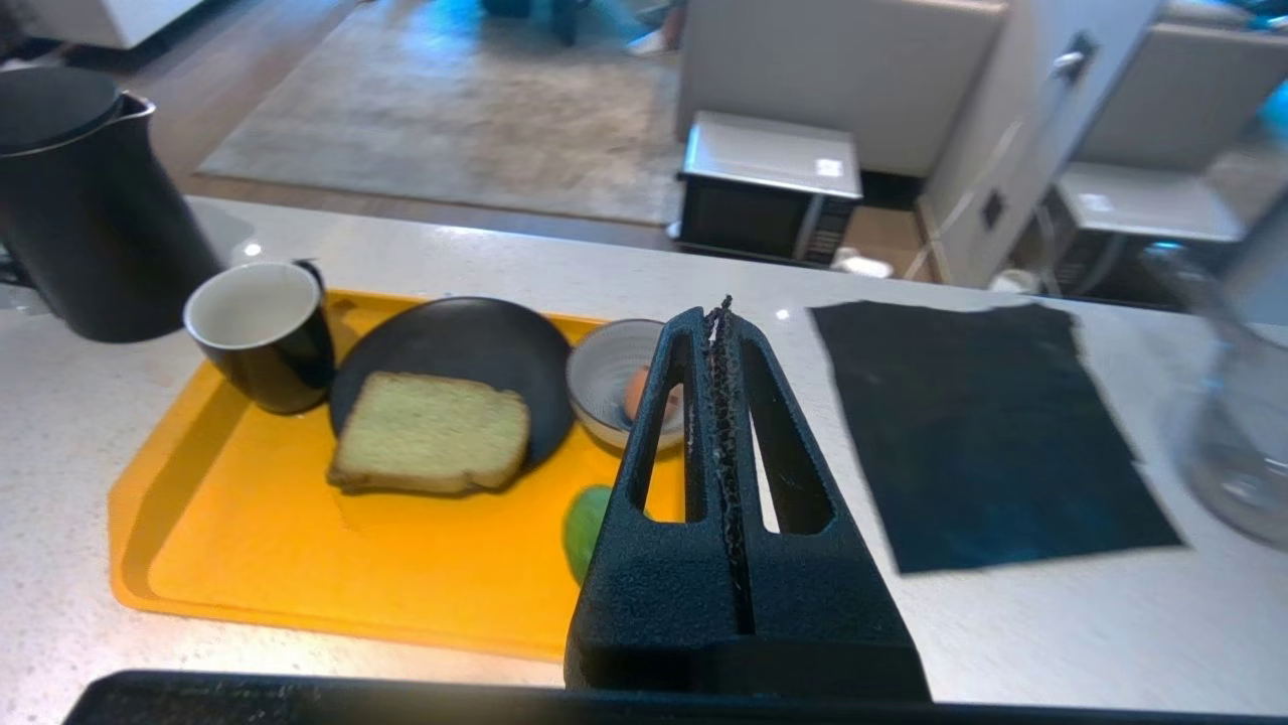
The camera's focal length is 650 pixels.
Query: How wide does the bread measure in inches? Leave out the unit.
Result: 5.3
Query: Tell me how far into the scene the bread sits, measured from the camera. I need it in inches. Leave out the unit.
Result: 19.1
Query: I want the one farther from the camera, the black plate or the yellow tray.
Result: black plate
